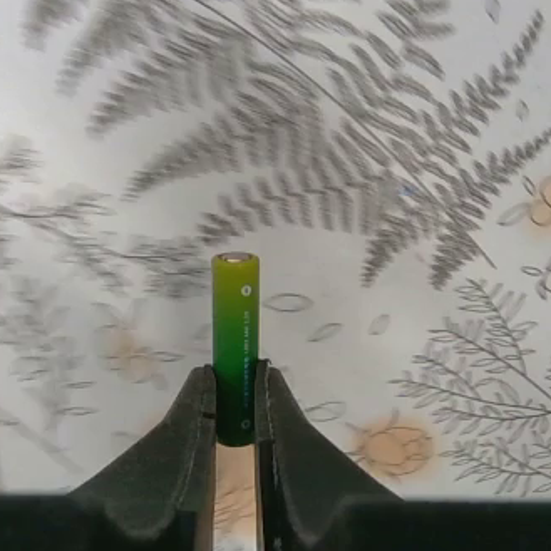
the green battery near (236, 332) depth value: 13.7 cm.
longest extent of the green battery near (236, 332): 4.2 cm.
